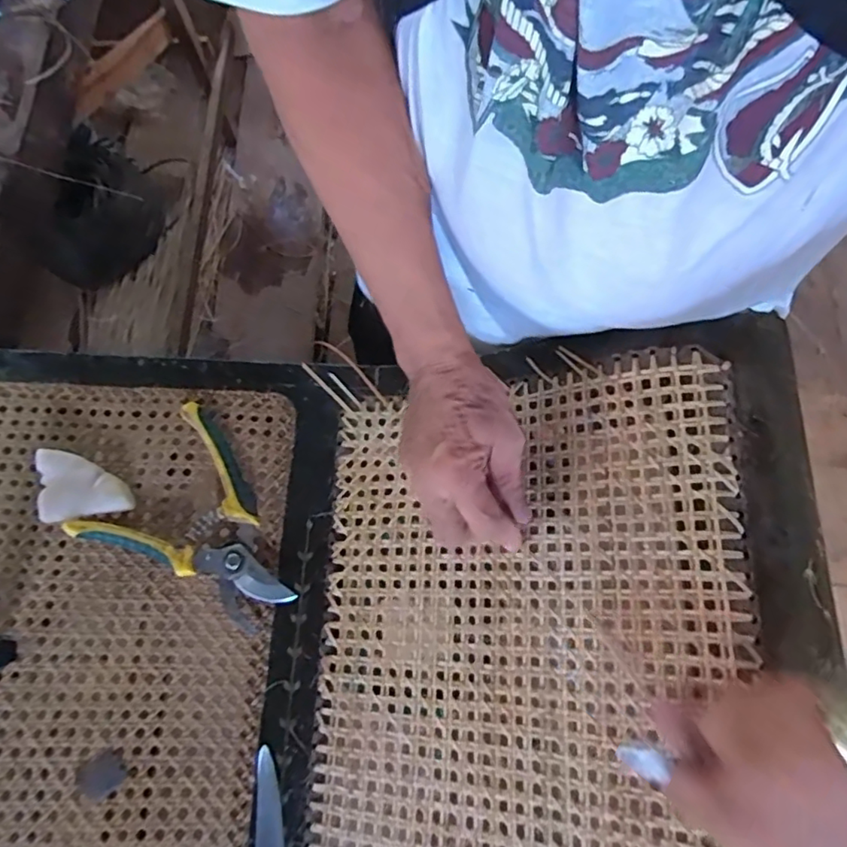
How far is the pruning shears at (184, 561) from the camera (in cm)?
44.7
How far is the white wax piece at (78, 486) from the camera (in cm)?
45.4
